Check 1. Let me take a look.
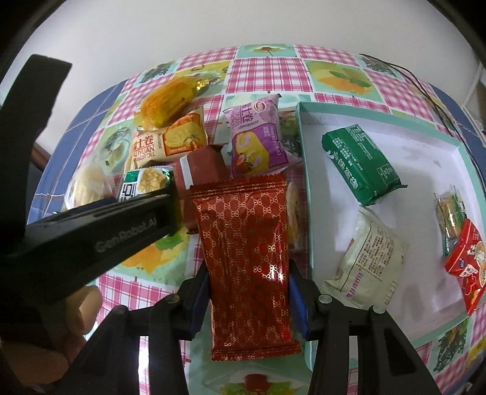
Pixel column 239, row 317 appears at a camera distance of 97 millimetres.
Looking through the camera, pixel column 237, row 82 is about 229 millimetres away.
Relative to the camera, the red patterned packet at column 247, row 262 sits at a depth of 103 millimetres.
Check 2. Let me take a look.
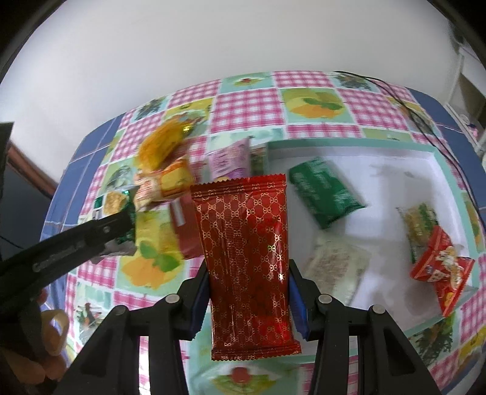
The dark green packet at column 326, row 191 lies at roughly 175 millimetres from the camera.
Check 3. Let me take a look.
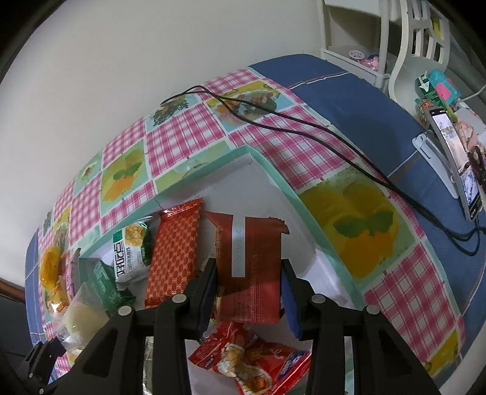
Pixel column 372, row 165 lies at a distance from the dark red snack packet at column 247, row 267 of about 185 millimetres.
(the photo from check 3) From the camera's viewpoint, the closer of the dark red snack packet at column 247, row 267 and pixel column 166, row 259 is the dark red snack packet at column 247, row 267.
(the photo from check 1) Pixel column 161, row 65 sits 309 millimetres from the camera.
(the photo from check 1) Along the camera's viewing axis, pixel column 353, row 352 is 102 millimetres out.
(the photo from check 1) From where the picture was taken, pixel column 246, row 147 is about 145 millimetres away.
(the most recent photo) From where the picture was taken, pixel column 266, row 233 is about 112 millimetres away.
